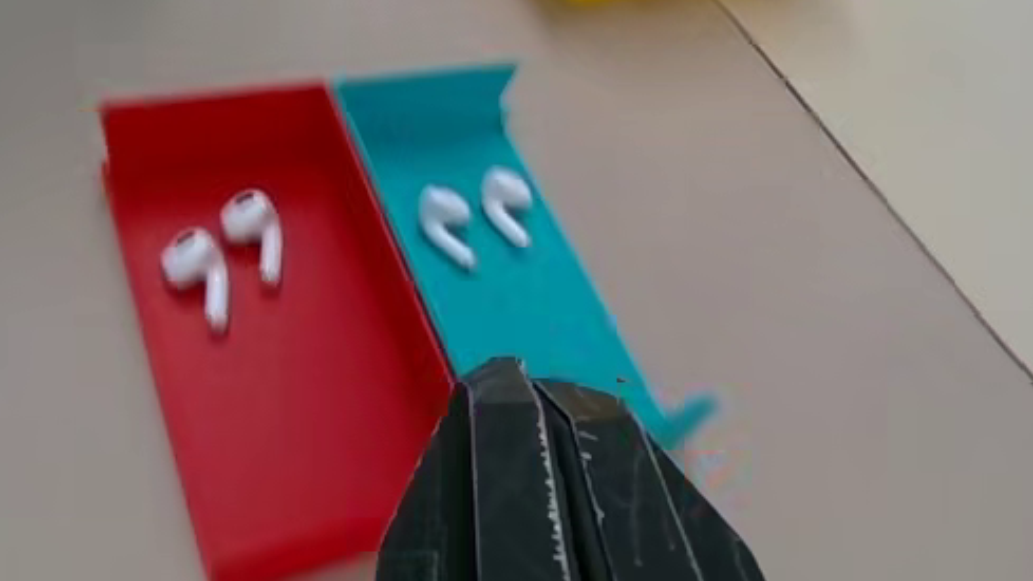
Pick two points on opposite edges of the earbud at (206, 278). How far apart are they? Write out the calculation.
Actual size ~ 2.5 cm
Endpoints: (174, 242), (226, 300)
Size in the image = sqrt((226 - 174)**2 + (300 - 242)**2) = 78 px
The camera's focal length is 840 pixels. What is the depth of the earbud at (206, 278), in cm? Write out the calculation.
Distance = focal length * actual size / size in the image = 840 * 2.5 / 78 = 26.9 cm
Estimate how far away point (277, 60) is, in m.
0.329
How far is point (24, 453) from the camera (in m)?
0.224
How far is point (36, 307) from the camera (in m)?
0.249
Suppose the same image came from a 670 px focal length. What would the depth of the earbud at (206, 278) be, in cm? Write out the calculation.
Distance = focal length * actual size / size in the image = 670 * 2.5 / 78 = 21.5 cm
